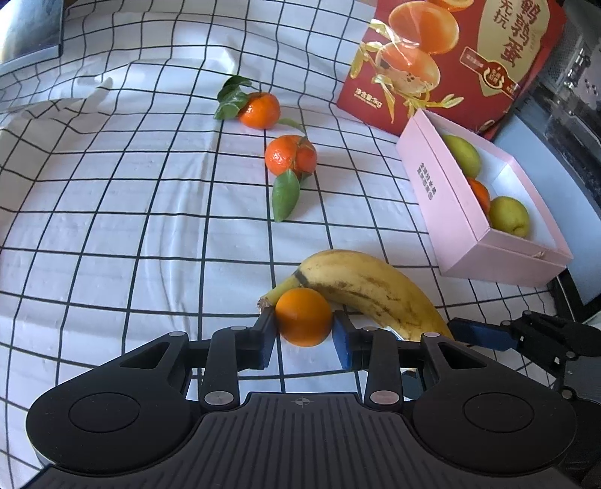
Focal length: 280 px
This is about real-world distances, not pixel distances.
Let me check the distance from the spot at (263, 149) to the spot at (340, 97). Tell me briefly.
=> Just about 173 millimetres.
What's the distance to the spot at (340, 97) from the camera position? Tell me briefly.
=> The spot at (340, 97) sits about 356 millimetres away.
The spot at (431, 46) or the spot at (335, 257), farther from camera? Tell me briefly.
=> Probably the spot at (431, 46).
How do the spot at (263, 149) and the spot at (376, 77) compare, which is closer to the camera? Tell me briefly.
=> The spot at (263, 149) is closest.
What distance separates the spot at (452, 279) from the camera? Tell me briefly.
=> The depth is 233 millimetres.
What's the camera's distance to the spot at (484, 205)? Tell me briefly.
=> About 218 millimetres.
